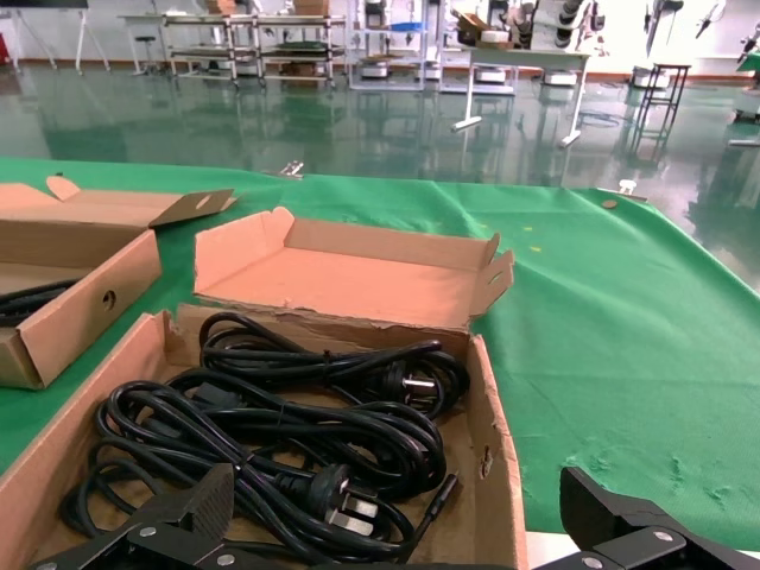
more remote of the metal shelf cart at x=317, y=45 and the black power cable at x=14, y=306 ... metal shelf cart
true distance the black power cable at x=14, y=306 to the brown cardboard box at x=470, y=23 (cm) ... 316.9
